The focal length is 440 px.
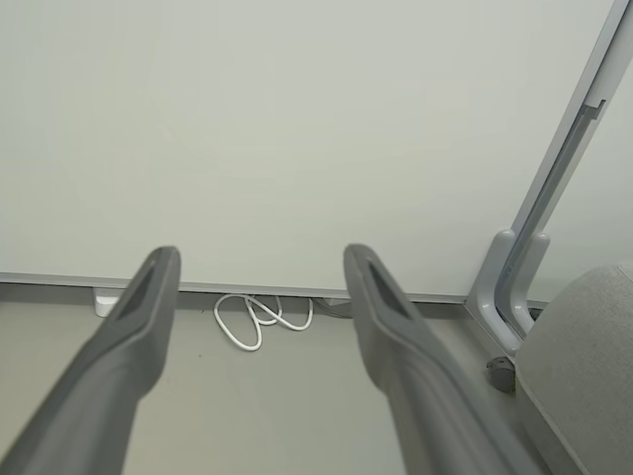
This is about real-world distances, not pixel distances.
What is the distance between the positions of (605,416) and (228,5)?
0.698 metres

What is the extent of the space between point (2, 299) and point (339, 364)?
0.635m

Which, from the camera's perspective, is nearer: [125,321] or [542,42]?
[125,321]

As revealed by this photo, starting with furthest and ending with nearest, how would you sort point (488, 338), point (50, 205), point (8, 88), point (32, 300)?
point (488, 338)
point (32, 300)
point (50, 205)
point (8, 88)

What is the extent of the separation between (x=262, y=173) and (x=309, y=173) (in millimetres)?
78

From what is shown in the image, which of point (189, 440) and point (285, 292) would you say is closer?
point (189, 440)

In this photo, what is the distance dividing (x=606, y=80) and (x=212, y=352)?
80.0 centimetres

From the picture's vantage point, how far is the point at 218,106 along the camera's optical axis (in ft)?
2.094

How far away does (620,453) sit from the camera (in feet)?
1.702

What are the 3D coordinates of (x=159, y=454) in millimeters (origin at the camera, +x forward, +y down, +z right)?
(584, 297, -213)

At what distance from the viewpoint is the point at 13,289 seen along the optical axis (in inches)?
30.87

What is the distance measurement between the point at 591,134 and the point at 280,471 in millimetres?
745

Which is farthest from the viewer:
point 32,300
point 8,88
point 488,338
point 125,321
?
point 488,338

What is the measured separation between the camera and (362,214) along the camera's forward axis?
78.9cm

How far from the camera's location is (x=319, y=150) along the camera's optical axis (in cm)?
70.7

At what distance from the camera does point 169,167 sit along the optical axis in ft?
2.204

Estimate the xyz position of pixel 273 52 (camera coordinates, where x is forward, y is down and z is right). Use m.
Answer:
(0.616, -0.264, -0.061)

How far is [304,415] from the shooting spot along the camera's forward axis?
0.692 metres

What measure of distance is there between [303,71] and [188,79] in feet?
0.551

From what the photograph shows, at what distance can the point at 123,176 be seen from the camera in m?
0.664

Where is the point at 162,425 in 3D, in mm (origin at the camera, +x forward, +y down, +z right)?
(622, 274, -223)

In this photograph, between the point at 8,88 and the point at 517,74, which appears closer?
the point at 8,88

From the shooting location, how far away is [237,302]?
35.03 inches
